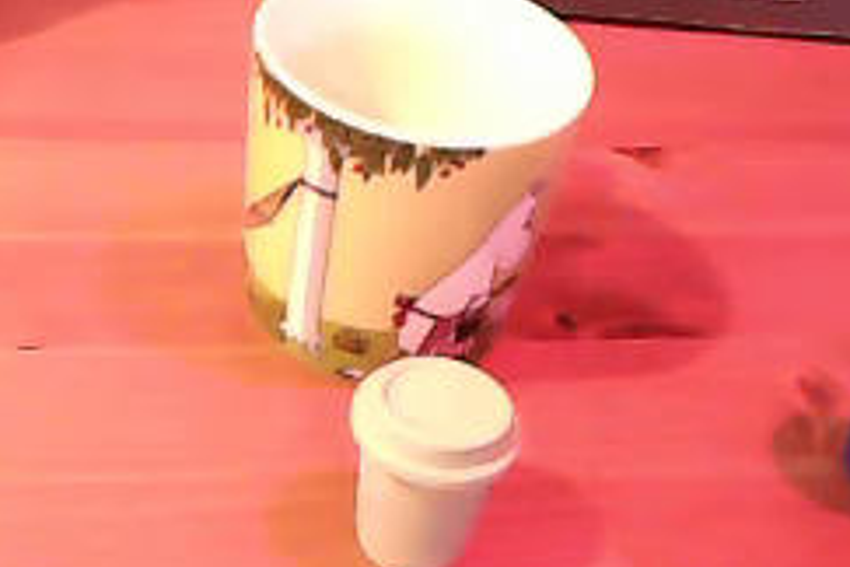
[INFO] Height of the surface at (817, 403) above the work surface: 0.0 cm
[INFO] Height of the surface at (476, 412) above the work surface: 4.0 cm
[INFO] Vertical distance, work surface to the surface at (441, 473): 3.1 cm
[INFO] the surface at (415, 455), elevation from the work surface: 3.3 cm
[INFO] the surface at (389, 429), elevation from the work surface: 3.7 cm
